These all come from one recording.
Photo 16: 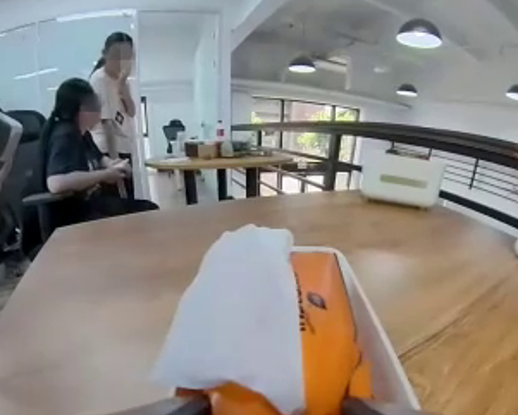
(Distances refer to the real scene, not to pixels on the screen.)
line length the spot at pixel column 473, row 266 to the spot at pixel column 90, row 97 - 1.64 m
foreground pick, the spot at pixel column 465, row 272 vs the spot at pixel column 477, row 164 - The spot at pixel column 465, row 272
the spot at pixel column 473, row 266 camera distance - 0.36 m
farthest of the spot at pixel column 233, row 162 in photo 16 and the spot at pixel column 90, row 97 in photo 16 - The spot at pixel column 233, row 162 in photo 16
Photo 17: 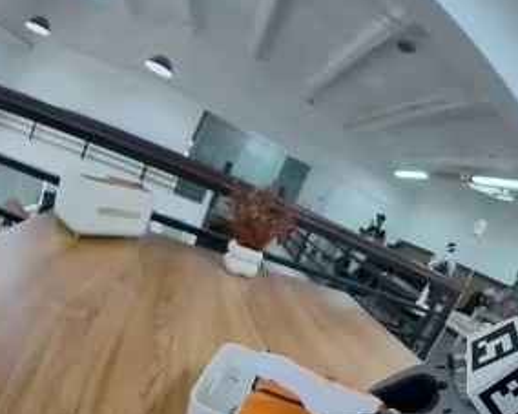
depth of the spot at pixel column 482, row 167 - 4.28 m
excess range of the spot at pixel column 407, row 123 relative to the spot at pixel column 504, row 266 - 1.41 m
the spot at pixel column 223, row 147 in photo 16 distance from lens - 1.80 m
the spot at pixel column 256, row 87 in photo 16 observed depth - 6.40 m
